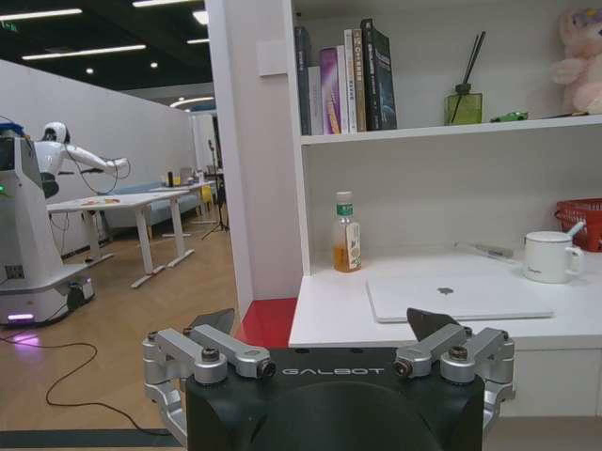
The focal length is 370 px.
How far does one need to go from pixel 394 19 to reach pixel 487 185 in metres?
0.543

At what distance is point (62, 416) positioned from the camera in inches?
64.50

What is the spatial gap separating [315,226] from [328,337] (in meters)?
0.565

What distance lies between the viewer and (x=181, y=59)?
5.301 meters

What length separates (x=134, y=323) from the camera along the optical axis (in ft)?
8.292

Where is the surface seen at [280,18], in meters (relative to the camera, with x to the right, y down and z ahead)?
(-0.061, -0.595, 1.026)

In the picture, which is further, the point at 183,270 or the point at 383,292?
the point at 183,270

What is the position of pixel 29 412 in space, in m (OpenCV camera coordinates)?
(-1.248, 0.828, 1.683)

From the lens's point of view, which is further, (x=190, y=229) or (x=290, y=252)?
(x=190, y=229)

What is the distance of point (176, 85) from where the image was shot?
5.762 metres

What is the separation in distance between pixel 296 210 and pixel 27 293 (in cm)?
235.3

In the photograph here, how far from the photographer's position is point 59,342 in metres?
2.325

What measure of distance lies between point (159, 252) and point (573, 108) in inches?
166.25

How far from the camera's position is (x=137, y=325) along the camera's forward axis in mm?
2489

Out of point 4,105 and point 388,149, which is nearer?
point 388,149

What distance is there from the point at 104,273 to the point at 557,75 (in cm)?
391.3

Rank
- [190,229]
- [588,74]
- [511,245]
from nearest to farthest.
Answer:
[588,74] → [511,245] → [190,229]

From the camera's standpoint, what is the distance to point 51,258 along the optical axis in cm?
264.1

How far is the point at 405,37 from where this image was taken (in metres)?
1.019

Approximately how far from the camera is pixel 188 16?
540.3 centimetres

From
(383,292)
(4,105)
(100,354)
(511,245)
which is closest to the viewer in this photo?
(383,292)

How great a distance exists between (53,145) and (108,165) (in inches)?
20.82

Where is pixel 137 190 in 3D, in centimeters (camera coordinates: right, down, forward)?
(-220.2, -54.9, 493.7)
